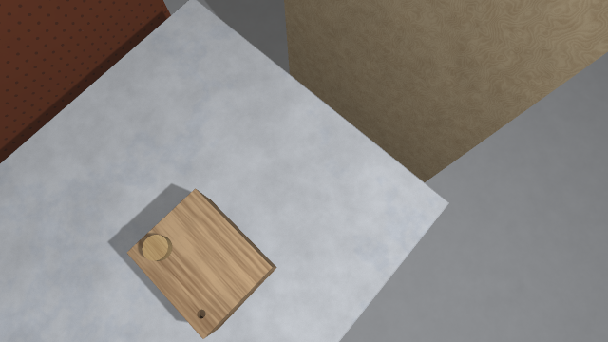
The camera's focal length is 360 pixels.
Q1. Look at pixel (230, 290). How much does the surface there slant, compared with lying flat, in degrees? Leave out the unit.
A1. 0

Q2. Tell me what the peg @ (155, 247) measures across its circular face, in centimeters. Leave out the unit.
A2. 3.0

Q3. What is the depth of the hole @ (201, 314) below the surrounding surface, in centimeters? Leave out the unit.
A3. 1.3

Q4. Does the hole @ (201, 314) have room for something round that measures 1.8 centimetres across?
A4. no

